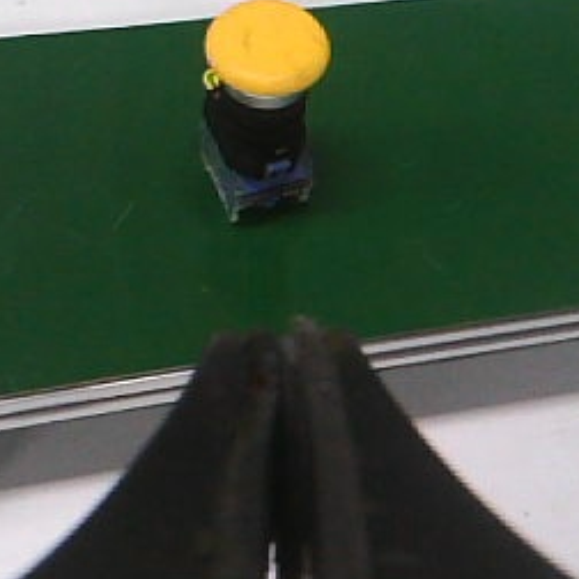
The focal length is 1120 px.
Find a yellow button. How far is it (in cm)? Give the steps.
Position in the image: (267, 49)
Endpoints: (205, 47), (329, 47)
Span in pixels = 329 - 205 = 124 px
True span ~ 3.7 cm
Depth = focal length * true span / span in pixels = 1120 * 3.7 / 124 = 33.4 cm
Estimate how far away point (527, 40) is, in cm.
44.9
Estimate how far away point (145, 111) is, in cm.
41.2
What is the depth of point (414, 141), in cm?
41.3
